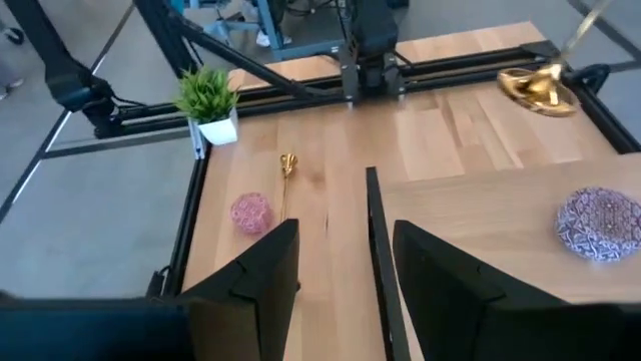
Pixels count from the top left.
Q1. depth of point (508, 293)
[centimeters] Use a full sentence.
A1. Measured from the camera, point (508, 293) is 6.1 cm away.

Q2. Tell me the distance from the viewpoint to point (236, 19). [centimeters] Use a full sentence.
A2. Measured from the camera, point (236, 19) is 232.7 cm away.

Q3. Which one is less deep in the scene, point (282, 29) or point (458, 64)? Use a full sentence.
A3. From the camera's viewpoint, the closer of point (282, 29) and point (458, 64) is point (458, 64).

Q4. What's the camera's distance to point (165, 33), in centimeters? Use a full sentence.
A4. Seen from the camera, point (165, 33) lies at a depth of 56.4 cm.

